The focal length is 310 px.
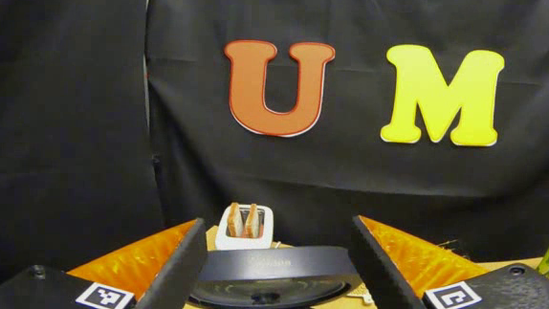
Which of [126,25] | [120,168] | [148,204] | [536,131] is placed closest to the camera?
[536,131]

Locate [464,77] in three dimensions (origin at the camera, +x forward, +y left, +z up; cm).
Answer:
(65.4, -49.0, 20.3)

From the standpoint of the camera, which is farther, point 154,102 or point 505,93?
point 154,102

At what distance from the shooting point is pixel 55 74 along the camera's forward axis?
2.023ft

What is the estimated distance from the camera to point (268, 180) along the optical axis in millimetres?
879

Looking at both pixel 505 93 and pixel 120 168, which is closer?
pixel 505 93

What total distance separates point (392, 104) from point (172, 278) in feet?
2.43

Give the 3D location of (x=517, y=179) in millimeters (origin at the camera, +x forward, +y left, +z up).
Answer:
(656, -666, -123)

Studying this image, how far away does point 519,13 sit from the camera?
53.8 centimetres

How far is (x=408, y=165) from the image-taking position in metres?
0.76

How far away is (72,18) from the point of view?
0.60 m

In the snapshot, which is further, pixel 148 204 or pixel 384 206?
pixel 148 204

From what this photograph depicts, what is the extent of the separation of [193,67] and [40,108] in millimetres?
466

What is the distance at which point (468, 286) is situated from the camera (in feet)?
0.24

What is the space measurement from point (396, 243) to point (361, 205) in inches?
28.78

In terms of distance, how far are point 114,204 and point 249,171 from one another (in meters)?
0.44

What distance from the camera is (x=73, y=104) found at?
26.97 inches

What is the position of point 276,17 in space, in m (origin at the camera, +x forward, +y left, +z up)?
(0.739, -0.004, 0.411)

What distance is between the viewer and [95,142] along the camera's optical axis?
2.521 feet

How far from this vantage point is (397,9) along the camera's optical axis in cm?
64.6

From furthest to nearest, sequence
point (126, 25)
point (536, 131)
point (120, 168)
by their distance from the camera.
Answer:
point (120, 168) > point (126, 25) > point (536, 131)

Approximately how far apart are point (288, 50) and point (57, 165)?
729mm

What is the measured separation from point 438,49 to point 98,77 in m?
0.92
